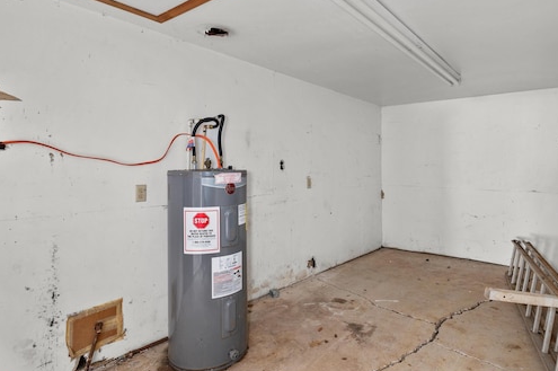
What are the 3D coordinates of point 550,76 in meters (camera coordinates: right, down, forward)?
(2.79, -1.12, 3.15)

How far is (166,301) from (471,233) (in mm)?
3832

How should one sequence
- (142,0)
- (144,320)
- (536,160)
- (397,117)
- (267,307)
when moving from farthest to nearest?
(397,117) → (536,160) → (267,307) → (144,320) → (142,0)

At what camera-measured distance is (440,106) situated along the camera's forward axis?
4.42m

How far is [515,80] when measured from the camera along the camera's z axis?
336 cm

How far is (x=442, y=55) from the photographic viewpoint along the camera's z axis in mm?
2686

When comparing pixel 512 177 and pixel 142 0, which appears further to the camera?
pixel 512 177

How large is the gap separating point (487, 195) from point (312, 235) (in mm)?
2386

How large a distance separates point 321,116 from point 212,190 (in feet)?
7.38

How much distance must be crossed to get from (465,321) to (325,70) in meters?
2.54

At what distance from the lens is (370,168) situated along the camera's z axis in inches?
188

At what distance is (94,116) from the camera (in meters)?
2.13

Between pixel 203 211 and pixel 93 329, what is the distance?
101 cm

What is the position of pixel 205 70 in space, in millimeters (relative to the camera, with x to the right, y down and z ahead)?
(-584, -934, 2691)

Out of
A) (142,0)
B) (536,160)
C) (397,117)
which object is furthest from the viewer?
(397,117)

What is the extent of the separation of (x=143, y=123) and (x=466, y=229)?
4110mm

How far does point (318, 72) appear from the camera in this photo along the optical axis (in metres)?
3.29

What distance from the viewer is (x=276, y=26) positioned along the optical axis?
7.21 feet

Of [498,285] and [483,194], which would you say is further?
[483,194]

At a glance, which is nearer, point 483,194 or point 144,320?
point 144,320

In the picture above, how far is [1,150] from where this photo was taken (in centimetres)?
182

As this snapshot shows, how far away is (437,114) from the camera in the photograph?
444 cm

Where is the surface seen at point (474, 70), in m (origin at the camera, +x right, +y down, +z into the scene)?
(1.90, -1.12, 3.04)
